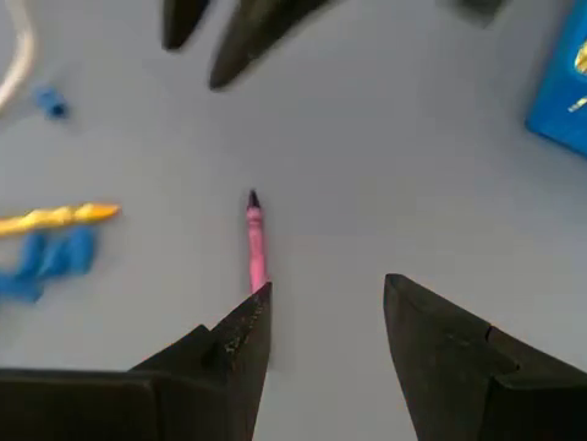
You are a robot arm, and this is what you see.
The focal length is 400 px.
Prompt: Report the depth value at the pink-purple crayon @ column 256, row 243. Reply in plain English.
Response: The camera is 8.4 inches from the pink-purple crayon @ column 256, row 243.

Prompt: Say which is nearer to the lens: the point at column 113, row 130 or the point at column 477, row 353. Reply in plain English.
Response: The point at column 477, row 353, it seems.

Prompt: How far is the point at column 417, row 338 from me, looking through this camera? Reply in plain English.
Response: About 3.2 inches from the camera.

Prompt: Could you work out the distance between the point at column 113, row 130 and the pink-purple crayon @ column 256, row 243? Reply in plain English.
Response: About 4.4 inches, straight-line.

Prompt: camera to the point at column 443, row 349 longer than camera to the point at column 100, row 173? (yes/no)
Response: no

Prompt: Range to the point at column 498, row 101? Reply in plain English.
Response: The camera is 10.4 inches from the point at column 498, row 101.

